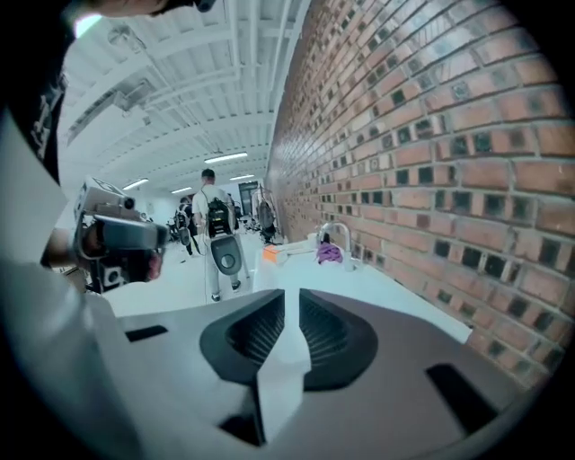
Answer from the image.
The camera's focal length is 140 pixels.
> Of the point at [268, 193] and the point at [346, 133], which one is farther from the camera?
The point at [268, 193]
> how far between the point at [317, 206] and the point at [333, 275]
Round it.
0.6 m
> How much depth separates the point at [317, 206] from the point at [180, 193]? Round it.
3.5 m
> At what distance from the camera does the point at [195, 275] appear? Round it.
2.3 m
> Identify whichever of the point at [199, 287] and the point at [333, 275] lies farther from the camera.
The point at [199, 287]
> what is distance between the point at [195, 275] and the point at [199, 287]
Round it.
0.5 m
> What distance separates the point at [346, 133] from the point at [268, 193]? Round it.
2.6 m
